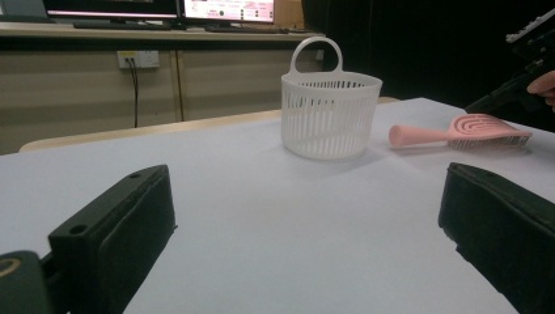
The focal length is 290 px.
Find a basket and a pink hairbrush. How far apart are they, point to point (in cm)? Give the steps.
Basket: pixel (329, 98), depth ≈ 31.9 cm
Pink hairbrush: pixel (477, 130), depth ≈ 41.6 cm
Offset in the image plane ≈ 23.8 cm
Depth offset = 41.6 − 31.9 = 9.7 cm
Straight-line distance = √(offset in the image plane² + depth offset²) = √(23.8² + 9.7²) = 25.7 cm
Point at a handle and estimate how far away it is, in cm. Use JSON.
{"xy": [405, 135], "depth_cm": 38.2}
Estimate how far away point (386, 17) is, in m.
1.341
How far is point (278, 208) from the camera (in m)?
0.271
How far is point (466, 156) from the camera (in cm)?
40.0
